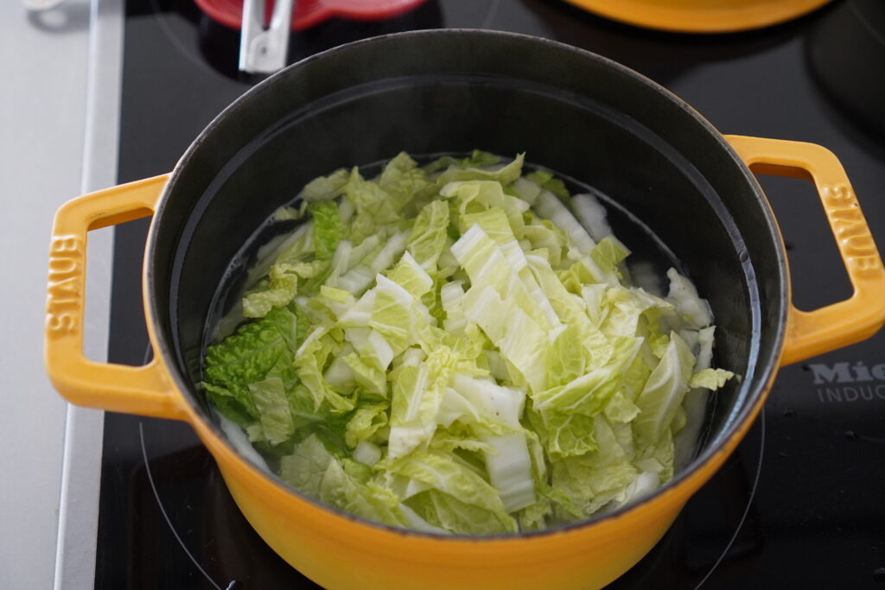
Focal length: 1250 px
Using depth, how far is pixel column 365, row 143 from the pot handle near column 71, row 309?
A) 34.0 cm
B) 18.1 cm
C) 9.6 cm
B)
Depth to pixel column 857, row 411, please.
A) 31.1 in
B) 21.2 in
B)
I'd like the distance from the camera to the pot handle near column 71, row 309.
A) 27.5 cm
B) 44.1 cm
B)
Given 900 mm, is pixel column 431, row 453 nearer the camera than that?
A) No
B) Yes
B)
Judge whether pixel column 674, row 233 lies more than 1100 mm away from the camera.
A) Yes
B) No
B)
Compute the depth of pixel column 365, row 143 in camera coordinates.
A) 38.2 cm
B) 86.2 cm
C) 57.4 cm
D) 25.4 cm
C)
